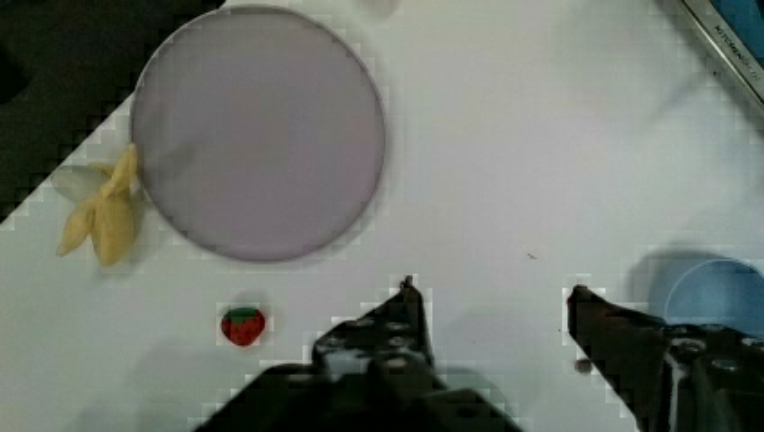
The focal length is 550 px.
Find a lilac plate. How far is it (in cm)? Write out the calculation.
Position in the image: (258, 134)
Edge pixels: (132, 133), (384, 133)
Span in pixels = 384 - 132 = 252 px
Physical span: about 23.8 cm
Depth = focal length * physical span / span in pixels = 550 * 23.8 / 252 = 51.9 cm
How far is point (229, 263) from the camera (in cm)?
54.4
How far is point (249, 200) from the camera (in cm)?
54.0
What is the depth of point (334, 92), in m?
0.540
